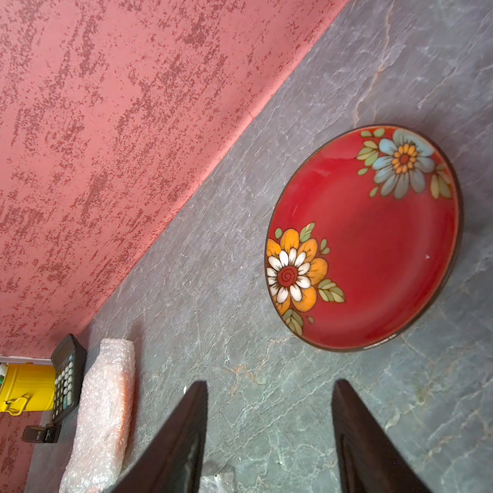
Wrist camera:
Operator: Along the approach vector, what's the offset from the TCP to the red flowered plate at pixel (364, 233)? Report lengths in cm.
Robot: Something like 12.3cm.
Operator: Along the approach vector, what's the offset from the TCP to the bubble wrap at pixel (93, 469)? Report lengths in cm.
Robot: Something like 12.3cm.
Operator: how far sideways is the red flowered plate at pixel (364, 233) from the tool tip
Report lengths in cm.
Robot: Probably 7.2cm to the right.
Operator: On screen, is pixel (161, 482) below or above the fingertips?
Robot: Pixel (161, 482) appears below the fingertips in the 2D image.
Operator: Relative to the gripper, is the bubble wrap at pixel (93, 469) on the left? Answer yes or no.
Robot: Yes.
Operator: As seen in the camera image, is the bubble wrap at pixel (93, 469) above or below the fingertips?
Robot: The bubble wrap at pixel (93, 469) appears below the fingertips in the camera image.
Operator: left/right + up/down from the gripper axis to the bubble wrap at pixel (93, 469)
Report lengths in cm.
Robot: The gripper should go 21.5cm to the left and 30.2cm down.
